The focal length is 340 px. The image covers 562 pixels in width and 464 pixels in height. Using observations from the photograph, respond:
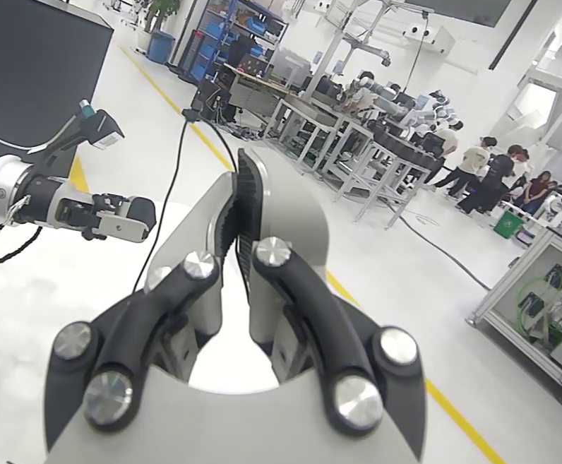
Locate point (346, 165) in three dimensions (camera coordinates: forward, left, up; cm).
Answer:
(469.6, -90.5, 91.7)

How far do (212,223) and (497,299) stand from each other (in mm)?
3393

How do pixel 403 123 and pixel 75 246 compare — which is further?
pixel 403 123

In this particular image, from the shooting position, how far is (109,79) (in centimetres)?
381.9

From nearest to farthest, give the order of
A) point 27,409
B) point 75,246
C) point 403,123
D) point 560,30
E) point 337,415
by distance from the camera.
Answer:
point 337,415
point 27,409
point 75,246
point 403,123
point 560,30

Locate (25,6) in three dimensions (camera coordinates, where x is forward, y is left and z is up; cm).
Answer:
(103.8, 101.7, 89.6)

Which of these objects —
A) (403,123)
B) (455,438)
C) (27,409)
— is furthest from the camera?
(403,123)

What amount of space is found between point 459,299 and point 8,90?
3806 millimetres

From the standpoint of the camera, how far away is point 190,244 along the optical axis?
0.292 ft

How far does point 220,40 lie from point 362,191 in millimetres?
3015

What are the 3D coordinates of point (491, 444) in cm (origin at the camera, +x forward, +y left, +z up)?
(201.5, -107.2, -108.1)

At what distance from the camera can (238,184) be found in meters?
0.114

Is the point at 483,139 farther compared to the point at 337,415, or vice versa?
the point at 483,139

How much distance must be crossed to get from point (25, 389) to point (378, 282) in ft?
9.083

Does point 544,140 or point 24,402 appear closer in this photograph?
point 24,402

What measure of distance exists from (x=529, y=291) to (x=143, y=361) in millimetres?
3380

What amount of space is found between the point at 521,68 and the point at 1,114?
6.876m

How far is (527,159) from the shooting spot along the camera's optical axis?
5.680 metres

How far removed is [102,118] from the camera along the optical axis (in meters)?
0.341

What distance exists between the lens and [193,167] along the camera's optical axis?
3.011 m

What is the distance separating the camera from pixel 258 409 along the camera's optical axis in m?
0.064

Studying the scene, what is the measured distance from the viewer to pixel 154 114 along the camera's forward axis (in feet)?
11.905

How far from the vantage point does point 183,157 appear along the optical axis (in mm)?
3048
